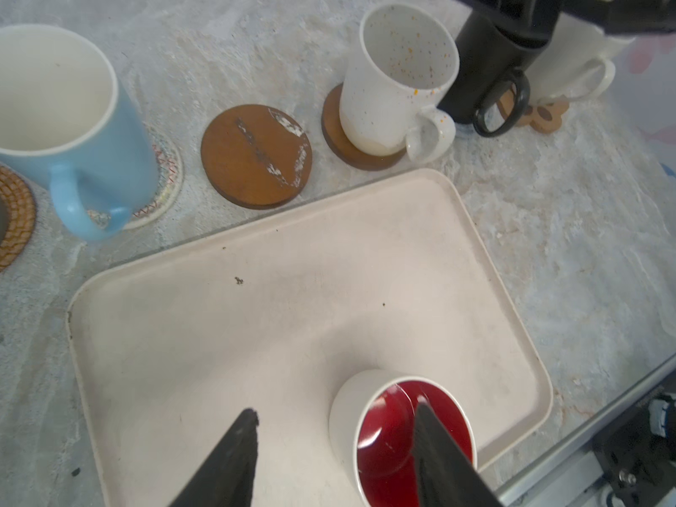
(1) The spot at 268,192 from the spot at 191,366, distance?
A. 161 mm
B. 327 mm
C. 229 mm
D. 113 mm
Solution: A.
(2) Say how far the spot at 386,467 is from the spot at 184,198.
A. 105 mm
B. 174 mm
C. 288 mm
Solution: C.
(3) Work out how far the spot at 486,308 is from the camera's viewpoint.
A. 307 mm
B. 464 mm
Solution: A.
